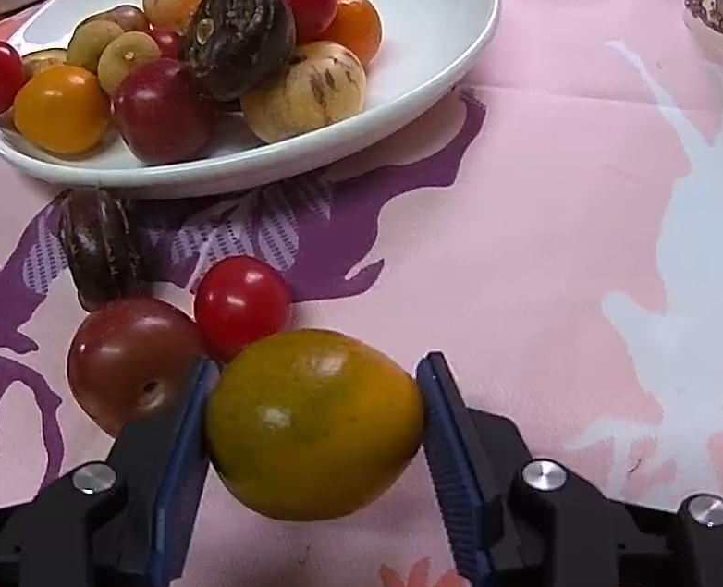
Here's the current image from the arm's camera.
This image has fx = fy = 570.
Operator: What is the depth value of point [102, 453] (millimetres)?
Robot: 148mm.
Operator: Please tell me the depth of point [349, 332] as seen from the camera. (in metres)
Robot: The depth is 0.167m.
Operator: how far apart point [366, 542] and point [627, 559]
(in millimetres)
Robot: approx 76mm
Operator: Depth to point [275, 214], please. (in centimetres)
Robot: Point [275, 214] sits about 19.6cm away.
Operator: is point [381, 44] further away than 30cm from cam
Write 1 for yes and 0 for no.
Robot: 0
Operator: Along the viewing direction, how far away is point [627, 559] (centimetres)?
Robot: I'd say 7.0cm.
